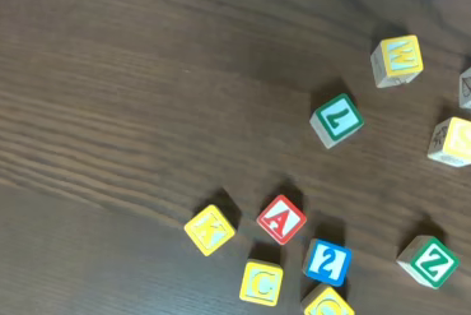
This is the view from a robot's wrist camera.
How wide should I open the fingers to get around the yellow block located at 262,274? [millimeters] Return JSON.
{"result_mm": 29}
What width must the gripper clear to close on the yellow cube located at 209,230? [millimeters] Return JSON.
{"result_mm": 30}
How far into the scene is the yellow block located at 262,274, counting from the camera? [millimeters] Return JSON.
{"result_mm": 324}
